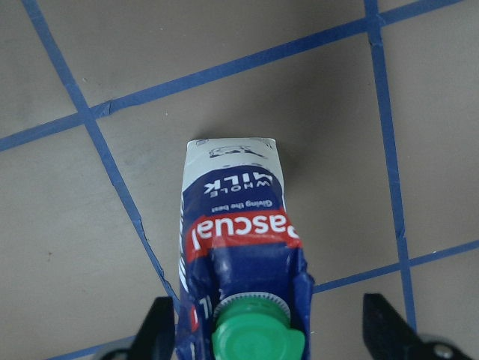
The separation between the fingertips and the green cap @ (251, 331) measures 1.3 inches.
